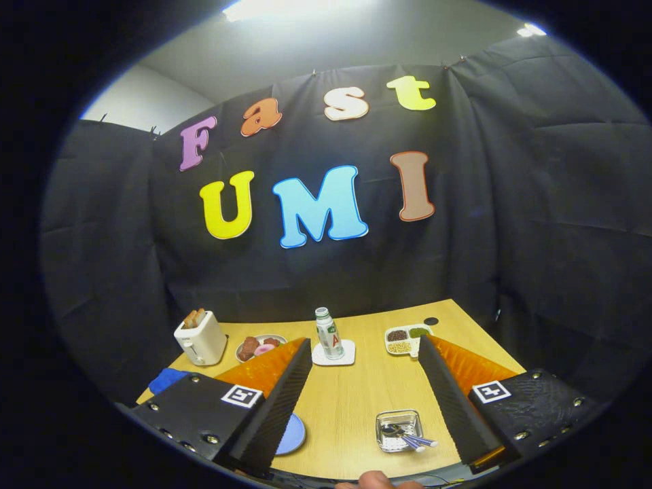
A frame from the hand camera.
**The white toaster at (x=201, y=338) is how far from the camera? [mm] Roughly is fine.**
601 millimetres

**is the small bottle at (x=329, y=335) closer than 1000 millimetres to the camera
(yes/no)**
yes

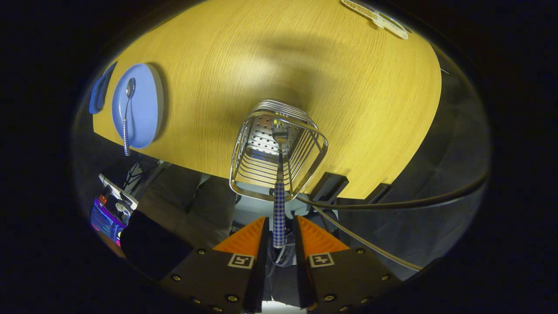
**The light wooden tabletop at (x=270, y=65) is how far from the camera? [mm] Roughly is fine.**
148 millimetres

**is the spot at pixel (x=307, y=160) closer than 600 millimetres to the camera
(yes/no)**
yes

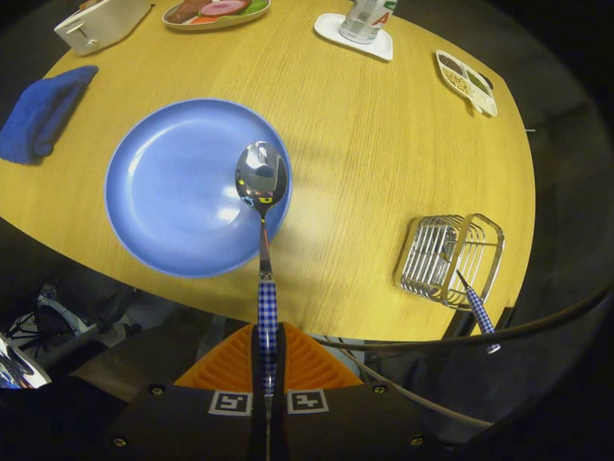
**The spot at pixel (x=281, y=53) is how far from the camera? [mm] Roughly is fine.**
258 millimetres

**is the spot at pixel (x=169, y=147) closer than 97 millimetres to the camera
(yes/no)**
no

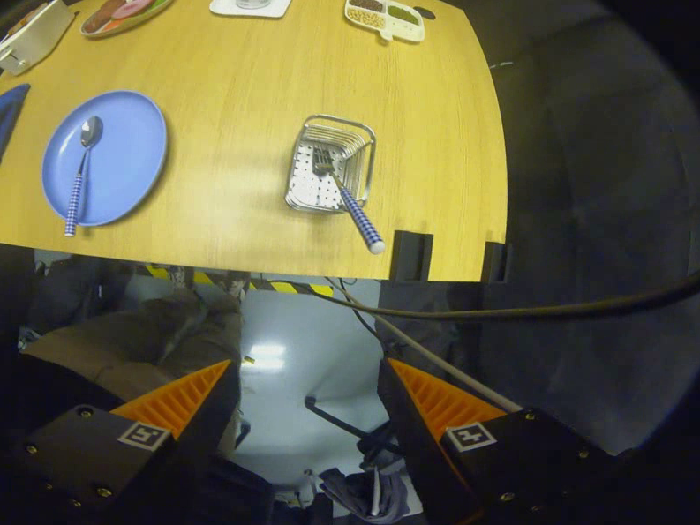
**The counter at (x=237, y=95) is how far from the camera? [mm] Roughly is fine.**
303 millimetres

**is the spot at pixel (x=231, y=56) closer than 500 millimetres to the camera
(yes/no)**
yes

